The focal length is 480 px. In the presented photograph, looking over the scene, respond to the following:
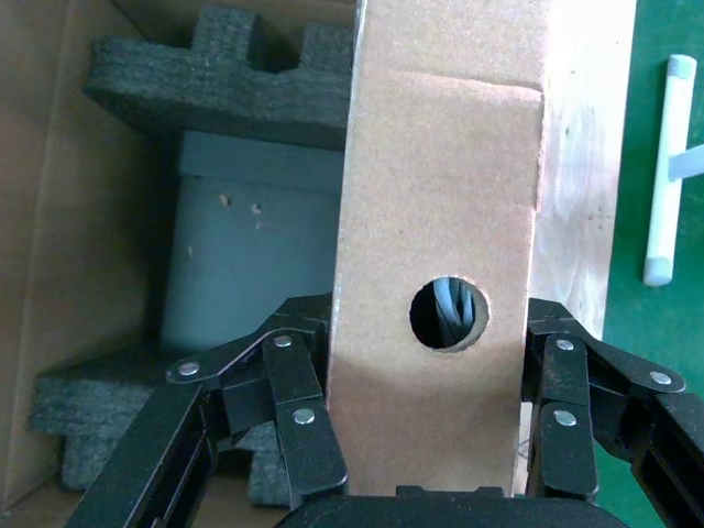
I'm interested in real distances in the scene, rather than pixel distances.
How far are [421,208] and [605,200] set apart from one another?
1110 mm

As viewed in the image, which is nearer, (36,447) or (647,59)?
(36,447)

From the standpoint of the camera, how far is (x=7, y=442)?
0.351 metres

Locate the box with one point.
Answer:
(440, 198)

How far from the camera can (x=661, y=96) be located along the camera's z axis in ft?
3.566

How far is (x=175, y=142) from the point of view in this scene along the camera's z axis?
46.6 centimetres

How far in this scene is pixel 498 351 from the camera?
4.68 inches

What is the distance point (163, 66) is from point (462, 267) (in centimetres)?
34.2

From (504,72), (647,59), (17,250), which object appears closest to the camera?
(504,72)

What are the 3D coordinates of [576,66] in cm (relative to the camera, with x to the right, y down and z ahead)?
(50.9, -44.7, 104.1)

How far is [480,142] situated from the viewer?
4.60 inches

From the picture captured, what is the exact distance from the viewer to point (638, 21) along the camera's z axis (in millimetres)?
1074

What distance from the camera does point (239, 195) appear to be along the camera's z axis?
0.469 m

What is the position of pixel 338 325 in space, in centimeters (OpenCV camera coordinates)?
(-0.3, 1.5, 12.0)

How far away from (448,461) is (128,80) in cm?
37.1

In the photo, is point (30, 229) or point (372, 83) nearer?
point (372, 83)

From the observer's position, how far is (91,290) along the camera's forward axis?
429 millimetres

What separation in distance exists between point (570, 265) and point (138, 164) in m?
0.930
